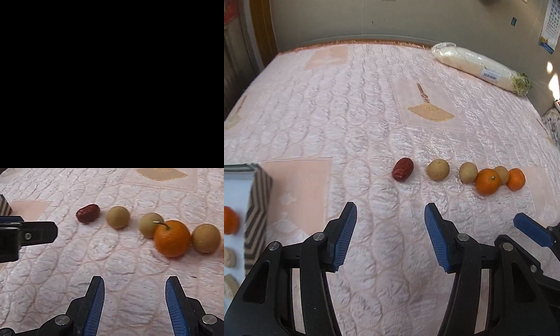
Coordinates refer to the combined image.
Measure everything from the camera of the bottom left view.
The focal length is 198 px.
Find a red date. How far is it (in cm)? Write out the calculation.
Location: (88, 213)
Edges: (77, 219), (99, 209)
Span in pixels = sqrt((99 - 77)**2 + (219 - 209)**2) = 24 px
Physical span ~ 2.8 cm
Depth = focal length * physical span / span in pixels = 198 * 2.8 / 24 = 23.1 cm
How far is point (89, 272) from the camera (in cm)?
18.3
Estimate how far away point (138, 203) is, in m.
0.235
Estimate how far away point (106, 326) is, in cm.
14.5
